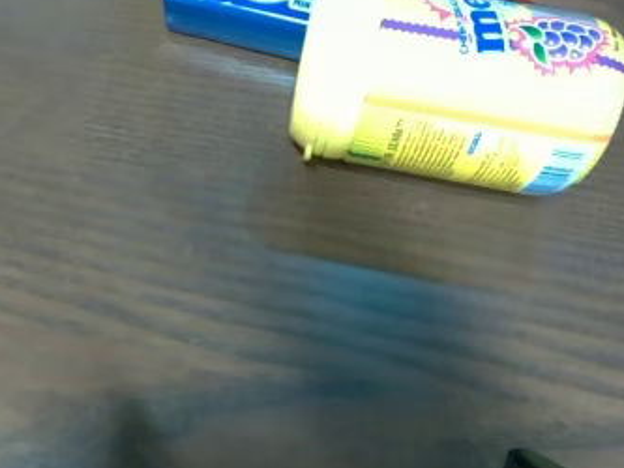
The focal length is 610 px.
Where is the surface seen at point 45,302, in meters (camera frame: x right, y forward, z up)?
(-0.084, 0.182, -0.022)

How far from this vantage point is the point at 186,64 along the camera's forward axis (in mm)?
240

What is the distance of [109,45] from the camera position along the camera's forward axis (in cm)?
24.0

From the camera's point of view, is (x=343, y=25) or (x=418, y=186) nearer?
(x=343, y=25)

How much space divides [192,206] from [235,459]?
8.6cm

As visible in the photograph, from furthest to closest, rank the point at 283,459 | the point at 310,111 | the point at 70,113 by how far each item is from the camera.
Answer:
the point at 70,113 > the point at 310,111 > the point at 283,459

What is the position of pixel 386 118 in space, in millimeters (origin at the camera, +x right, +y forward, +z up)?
(21, 192, 35)

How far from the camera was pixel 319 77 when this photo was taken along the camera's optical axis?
18.7 cm

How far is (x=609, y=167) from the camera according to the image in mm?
244

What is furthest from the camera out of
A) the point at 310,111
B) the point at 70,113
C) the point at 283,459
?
the point at 70,113

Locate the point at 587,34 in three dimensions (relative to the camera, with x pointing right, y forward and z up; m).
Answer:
(0.077, 0.191, 0.057)

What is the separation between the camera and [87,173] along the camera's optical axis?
0.21m

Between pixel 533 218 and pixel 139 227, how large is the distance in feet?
0.45

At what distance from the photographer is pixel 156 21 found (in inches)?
9.84

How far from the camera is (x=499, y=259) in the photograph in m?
0.22

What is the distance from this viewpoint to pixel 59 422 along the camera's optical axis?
0.17 m

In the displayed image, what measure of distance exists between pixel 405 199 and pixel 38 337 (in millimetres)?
132

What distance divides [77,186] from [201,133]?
0.05 metres

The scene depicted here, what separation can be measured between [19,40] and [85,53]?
0.093ft

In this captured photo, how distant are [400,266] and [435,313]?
19 mm

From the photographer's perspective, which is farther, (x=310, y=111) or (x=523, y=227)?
(x=523, y=227)

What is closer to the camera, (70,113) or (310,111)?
(310,111)

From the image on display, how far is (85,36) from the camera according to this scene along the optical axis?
24.0 centimetres
